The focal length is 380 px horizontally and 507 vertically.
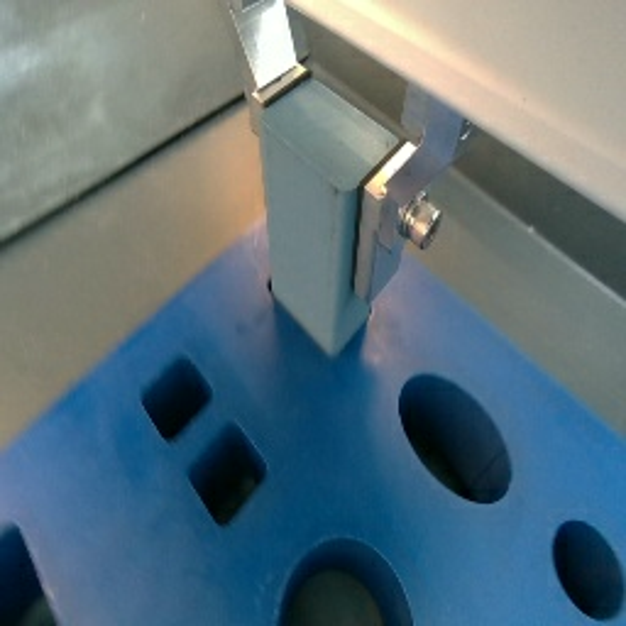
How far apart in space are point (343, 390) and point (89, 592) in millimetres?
100

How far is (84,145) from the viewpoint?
273 millimetres

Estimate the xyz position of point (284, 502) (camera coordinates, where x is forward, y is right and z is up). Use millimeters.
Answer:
(133, -7, -50)

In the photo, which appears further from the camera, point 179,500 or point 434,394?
point 434,394

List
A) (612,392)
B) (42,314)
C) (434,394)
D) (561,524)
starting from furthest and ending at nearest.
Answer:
(42,314) > (612,392) > (434,394) > (561,524)

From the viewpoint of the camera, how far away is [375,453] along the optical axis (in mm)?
140

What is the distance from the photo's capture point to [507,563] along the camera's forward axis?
0.124 meters

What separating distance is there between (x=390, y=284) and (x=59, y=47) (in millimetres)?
263

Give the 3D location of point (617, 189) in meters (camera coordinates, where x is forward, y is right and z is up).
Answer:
(0.062, 0.051, 0.015)

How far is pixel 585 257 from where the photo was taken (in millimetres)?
240

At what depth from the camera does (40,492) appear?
0.135 meters

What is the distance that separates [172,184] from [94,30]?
0.099m

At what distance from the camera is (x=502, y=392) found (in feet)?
0.496

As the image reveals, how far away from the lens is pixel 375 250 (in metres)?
0.115

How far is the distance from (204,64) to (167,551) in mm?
284

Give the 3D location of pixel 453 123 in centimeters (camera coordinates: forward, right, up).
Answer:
(9.3, 3.6, 3.5)

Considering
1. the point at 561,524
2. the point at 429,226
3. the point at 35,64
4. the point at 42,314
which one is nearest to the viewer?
the point at 429,226

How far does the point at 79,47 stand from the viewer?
0.885ft

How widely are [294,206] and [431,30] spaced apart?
0.058 metres

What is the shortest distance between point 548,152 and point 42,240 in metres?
0.293

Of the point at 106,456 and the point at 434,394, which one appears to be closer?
the point at 106,456

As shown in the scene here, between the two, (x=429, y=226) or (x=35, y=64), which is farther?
(x=35, y=64)

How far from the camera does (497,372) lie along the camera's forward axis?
6.11 inches
